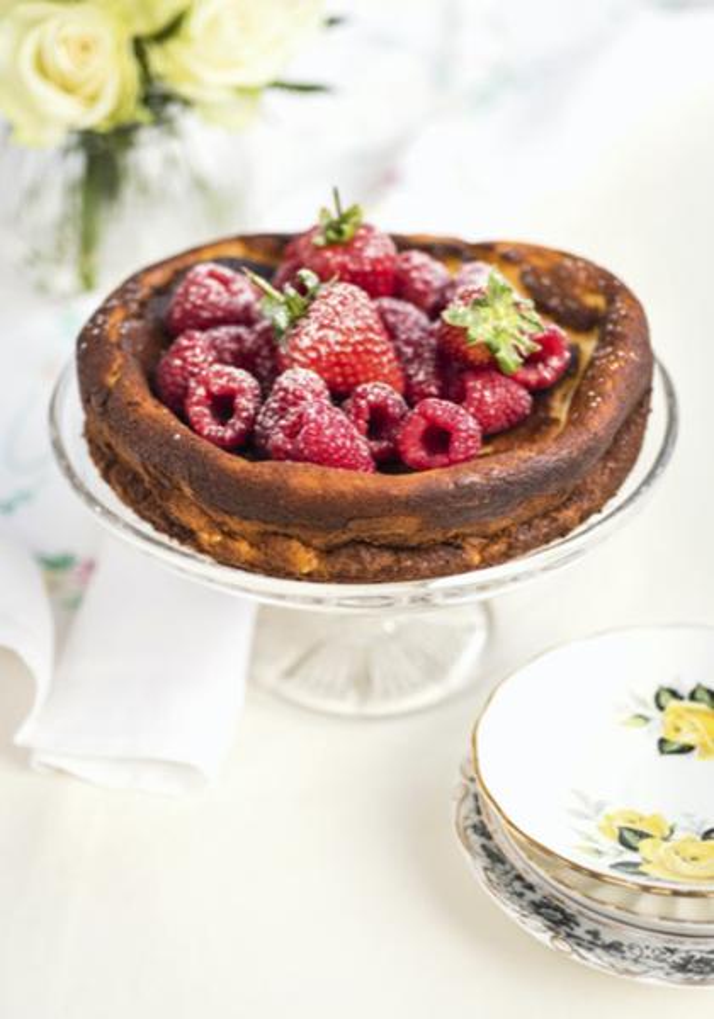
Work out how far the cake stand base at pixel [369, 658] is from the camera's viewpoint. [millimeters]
roughly 774 millimeters
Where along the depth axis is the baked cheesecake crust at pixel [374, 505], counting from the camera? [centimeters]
roughly 65.5 centimeters
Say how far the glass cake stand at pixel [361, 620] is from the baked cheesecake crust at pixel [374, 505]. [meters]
roughly 0.136 meters
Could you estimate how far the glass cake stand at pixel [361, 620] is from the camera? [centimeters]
roughly 78.4 centimeters
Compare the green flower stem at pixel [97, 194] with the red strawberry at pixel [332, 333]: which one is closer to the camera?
the red strawberry
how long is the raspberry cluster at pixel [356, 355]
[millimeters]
roughly 124 millimeters
